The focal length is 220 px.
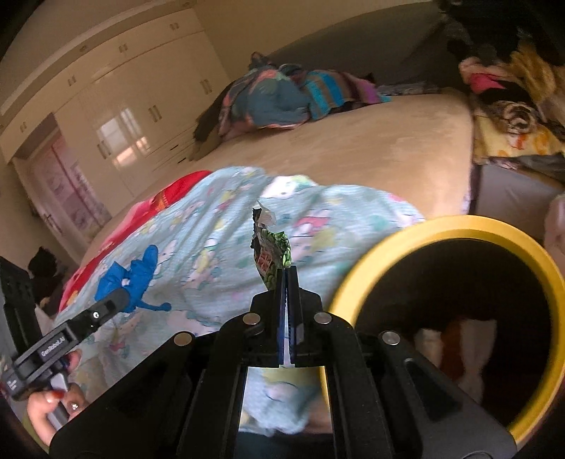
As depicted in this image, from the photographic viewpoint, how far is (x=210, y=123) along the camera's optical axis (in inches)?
56.71

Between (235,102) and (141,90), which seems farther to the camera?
(141,90)

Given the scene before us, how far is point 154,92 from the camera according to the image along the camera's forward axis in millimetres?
2050

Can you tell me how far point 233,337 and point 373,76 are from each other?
5.198 feet

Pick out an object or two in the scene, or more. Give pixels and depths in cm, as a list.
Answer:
- beige cover (353,151): 51.4 cm
- yellow-rimmed bin (357,282): 20.0 cm
- green snack wrapper (270,247): 14.0 cm

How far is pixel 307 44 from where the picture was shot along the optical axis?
1.31 meters

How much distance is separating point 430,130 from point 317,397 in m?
0.64

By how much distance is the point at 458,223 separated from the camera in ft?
0.62

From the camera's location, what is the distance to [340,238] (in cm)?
27.0

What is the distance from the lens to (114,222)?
1.18 metres

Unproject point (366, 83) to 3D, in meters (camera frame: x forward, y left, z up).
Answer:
(0.860, -0.417, 0.705)

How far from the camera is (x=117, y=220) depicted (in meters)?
1.18

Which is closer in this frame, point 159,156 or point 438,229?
point 438,229

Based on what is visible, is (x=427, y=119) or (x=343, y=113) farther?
(x=343, y=113)

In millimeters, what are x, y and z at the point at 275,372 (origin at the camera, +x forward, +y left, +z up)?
(181, 7, -148)

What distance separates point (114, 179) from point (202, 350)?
292.8cm

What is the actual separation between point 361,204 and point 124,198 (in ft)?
9.42

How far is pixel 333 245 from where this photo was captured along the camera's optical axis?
0.869 feet
